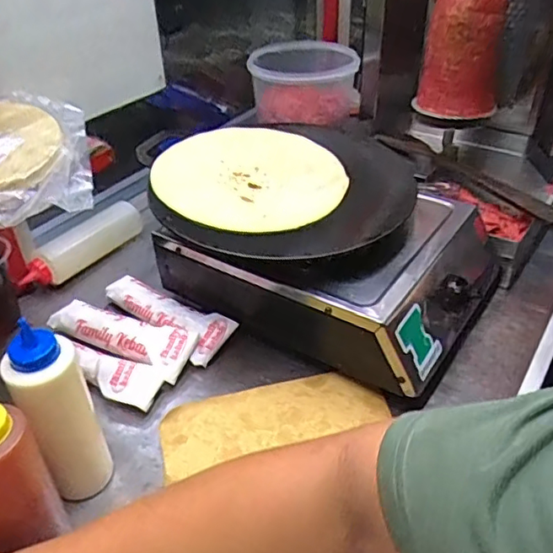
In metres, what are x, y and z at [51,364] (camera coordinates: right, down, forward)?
(-0.187, 0.073, 0.469)

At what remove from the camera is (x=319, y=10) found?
1331 mm

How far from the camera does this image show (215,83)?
188.8 centimetres

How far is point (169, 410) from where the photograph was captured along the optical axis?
642mm

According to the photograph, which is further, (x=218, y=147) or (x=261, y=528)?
(x=218, y=147)

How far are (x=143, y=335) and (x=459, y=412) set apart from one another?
1.519ft

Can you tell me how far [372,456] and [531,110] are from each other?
2.963 ft

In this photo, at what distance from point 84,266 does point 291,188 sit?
34.6 centimetres

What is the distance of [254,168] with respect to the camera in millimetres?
769

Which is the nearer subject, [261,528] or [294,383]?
[261,528]

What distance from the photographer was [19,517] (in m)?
0.447

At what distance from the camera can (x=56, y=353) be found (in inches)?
18.68

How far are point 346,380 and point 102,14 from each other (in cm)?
62.2

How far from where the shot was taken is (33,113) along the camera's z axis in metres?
0.543

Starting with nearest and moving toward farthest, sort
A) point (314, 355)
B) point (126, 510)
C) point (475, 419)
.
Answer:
1. point (475, 419)
2. point (126, 510)
3. point (314, 355)

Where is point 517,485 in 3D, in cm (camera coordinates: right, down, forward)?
(11.3, 9.8, 26.5)

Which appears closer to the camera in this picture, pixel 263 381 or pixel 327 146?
pixel 263 381

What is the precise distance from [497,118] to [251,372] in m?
0.688

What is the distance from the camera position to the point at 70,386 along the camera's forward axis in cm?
49.3

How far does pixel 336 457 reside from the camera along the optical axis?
34.2 cm

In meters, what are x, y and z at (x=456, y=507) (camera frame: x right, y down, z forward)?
(0.090, 0.115, 0.281)

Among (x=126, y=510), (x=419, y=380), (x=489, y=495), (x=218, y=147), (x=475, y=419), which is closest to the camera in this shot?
(x=489, y=495)

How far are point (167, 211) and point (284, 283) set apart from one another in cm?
17.5
